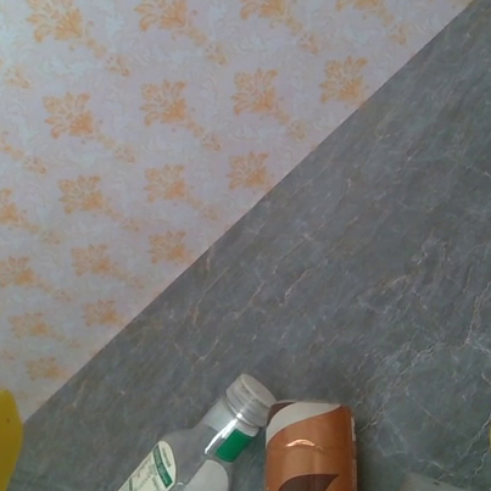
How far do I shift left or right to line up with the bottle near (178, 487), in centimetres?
Best guess: 5.7 cm to the left.
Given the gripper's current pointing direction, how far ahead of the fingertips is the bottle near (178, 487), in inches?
6.6 in forward.
